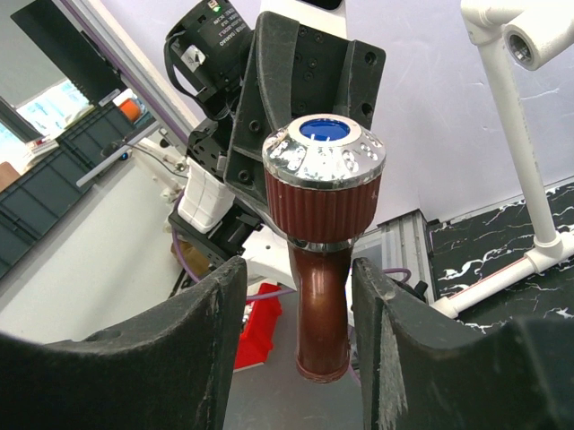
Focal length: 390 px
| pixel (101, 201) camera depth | 102.2 in. |
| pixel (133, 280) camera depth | 101.3 in. |
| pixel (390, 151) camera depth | 27.7 in. |
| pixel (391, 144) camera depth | 27.3 in. |
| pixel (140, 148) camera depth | 43.2 in. |
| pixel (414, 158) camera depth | 27.7 in. |
